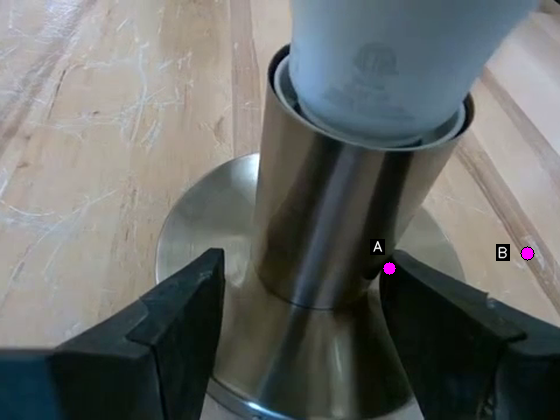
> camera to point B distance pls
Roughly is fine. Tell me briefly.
Close to 7 in.
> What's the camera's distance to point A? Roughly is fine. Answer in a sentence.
Point A sits about 4 in away.
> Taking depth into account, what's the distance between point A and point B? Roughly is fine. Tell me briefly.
Around 4 in, point to point.
